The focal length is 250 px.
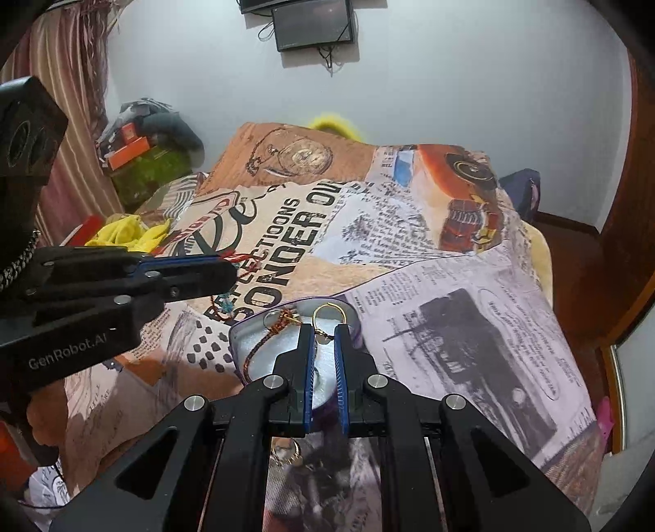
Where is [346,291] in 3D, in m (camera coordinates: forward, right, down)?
(0.247, 0.026, 0.021)

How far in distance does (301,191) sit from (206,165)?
5.211 feet

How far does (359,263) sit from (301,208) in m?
0.131

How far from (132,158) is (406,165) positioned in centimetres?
150.6

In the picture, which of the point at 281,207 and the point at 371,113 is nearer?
the point at 281,207

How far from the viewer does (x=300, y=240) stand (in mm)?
312

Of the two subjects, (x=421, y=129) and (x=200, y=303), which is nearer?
(x=200, y=303)

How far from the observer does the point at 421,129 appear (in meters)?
1.119

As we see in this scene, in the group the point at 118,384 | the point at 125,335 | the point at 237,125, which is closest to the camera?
the point at 125,335

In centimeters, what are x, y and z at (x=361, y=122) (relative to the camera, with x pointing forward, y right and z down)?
(118.9, 22.9, -80.3)

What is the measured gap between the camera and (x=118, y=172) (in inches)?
45.90

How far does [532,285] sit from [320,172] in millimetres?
476

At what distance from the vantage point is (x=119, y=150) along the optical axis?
1.022 meters

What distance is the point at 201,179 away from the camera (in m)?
0.948

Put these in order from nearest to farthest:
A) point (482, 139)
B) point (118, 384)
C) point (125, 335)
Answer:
point (125, 335)
point (118, 384)
point (482, 139)

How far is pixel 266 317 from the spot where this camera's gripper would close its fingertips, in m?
0.081

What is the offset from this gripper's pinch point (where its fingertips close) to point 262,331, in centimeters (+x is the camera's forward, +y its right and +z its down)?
(6.5, -4.7, 1.2)

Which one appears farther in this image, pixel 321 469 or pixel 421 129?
pixel 421 129

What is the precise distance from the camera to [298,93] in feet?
3.747

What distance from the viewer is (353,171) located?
1.742ft

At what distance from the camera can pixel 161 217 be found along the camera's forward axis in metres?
0.873

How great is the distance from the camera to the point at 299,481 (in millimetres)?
119

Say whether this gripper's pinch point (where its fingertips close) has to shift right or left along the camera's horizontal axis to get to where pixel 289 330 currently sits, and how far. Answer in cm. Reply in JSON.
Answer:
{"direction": "left", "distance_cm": 2.4}

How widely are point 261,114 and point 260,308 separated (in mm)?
1434

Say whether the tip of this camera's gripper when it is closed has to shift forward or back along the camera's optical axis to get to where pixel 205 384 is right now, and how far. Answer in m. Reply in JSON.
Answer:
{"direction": "forward", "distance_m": 0.051}

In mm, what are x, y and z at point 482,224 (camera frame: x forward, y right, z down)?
(333, 257, -74)

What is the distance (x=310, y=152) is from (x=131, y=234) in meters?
0.540
